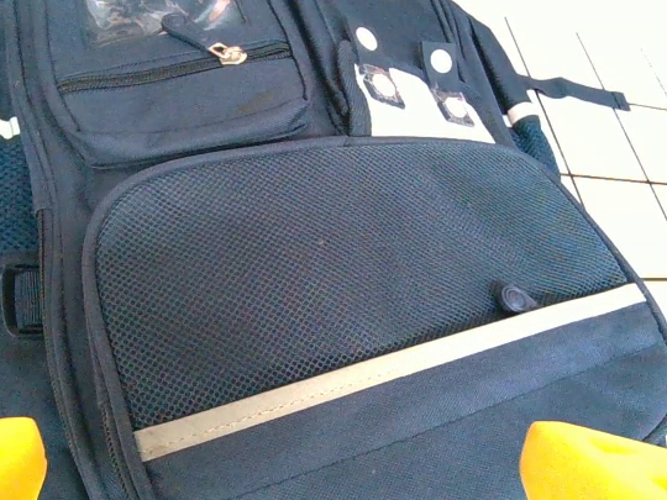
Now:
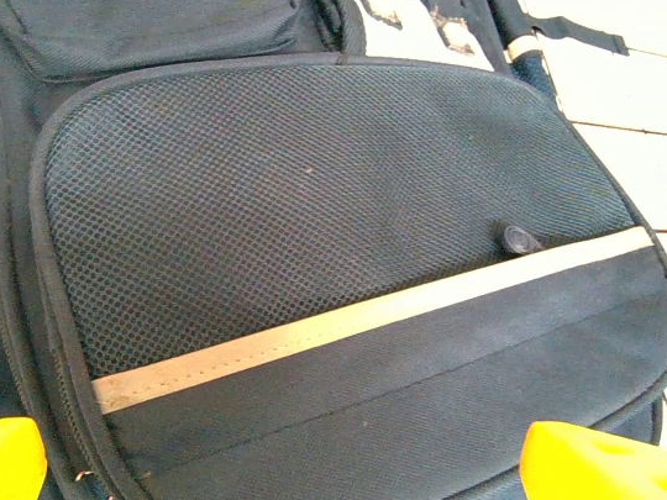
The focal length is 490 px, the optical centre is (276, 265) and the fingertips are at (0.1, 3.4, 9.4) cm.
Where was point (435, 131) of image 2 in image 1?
[435, 201]
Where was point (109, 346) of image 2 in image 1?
[148, 401]
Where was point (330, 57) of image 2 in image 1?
[338, 140]
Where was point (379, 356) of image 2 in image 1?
[386, 409]
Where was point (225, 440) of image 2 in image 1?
[248, 485]
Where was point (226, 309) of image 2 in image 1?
[248, 367]
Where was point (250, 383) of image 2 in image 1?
[269, 434]
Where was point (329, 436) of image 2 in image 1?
[340, 482]
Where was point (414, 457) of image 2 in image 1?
out of view
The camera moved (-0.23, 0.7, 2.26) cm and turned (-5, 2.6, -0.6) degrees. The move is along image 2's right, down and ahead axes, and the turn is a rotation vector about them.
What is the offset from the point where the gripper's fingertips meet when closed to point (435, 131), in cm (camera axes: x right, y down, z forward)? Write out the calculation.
Same point in image 1: (435, 201)
Lens distortion: small
Corrected for the turn = (435, 201) rotated by (5, -2.6, 0.6) degrees = (414, 160)
Parallax in y = 160 - 131 = 29 px
Pixels from centre = 160 - 265 = -105 px
Depth = (focal length * move down - pixels from centre * move ahead) / parallax = (490 * 0.7 - (-105) * 2.26) / 29 = (343 - (-237.3)) / 29 = 580.3 / 29 = 20.0 cm
Right of the camera = (x - centre x) * depth / focal length = (435 - 276) * 20.0 / 490 = 6.5 cm
Down from the camera = (y - centre y) * depth / focal length = (131 - 265) * 20.0 / 490 = -5.5 cm
From the fingertips = (right, down, depth) - fingertips = (6.5, -5.5, 20.0) - (0.1, 3.4, 9.4) = (6.4, -8.9, 10.6) cm
Between the fingers? no
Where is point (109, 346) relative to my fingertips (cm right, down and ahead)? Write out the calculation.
Same point in image 1: (148, 401)
Lens distortion: small
Corrected for the turn = (148, 401) rotated by (5, -2.6, 0.6) degrees = (126, 356)
Parallax in x = 126 - 109 = 17 px
Pixels from centre = 126 - 276 = -150 px
Depth = (focal length * move right - pixels from centre * move ahead) / parallax = (490 * (-0.23) - (-150) * 2.26) / 17 = (-112.7 - (-339)) / 17 = 226.3 / 17 = 13.3 cm
Right of the camera = (x - centre x) * depth / focal length = (109 - 276) * 13.3 / 490 = -4.5 cm
Down from the camera = (y - centre y) * depth / focal length = (346 - 265) * 13.3 / 490 = 2.2 cm
From the fingertips = (right, down, depth) - fingertips = (-4.5, 2.2, 13.3) - (0.1, 3.4, 9.4) = (-4.6, -1.2, 3.9) cm
Between the fingers? no
